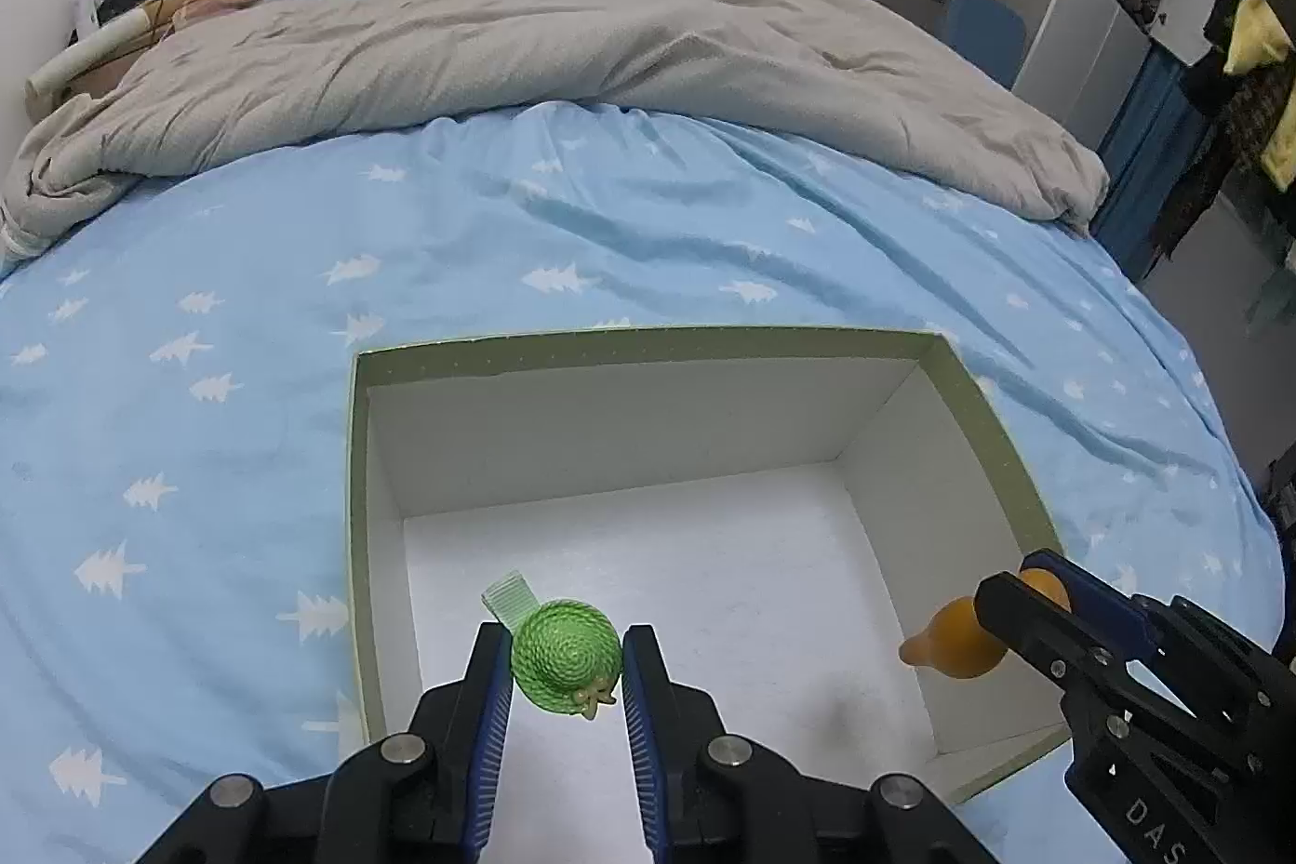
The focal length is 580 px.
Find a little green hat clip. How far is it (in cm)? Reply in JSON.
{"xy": [567, 656], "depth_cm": 11.5}
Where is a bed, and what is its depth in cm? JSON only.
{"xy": [140, 389], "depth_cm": 27.8}
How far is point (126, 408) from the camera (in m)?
0.270
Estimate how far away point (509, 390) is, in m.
0.190
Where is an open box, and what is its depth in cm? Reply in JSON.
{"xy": [986, 427], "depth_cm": 19.3}
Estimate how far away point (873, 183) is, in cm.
49.4
